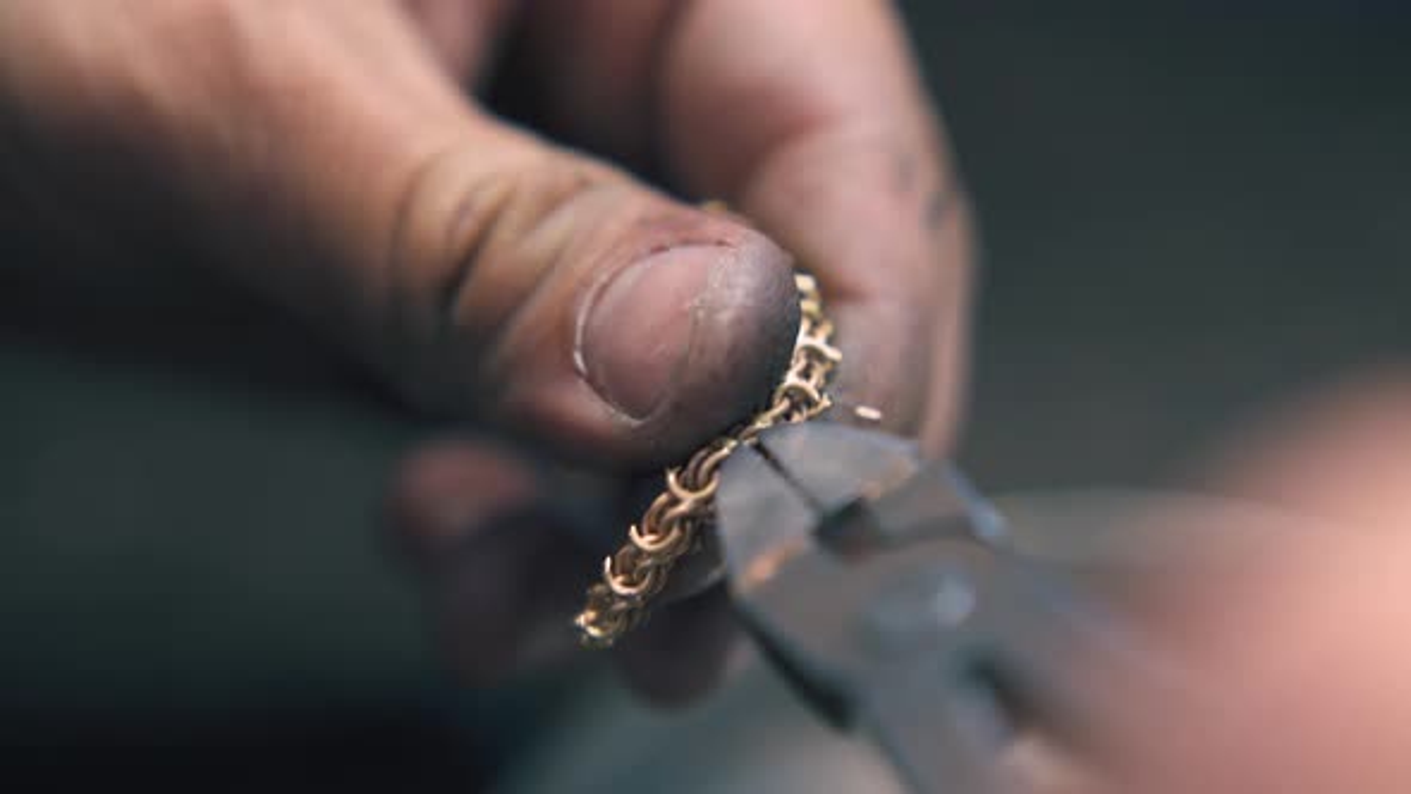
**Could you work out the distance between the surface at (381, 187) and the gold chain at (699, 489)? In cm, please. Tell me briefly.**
Just about 4.4 centimetres.

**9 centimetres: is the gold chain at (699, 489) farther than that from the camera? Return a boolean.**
true

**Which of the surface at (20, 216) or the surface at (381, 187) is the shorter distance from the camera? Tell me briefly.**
The surface at (381, 187) is nearer the lens.

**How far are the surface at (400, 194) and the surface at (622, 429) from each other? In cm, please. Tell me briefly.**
Roughly 3.4 centimetres.

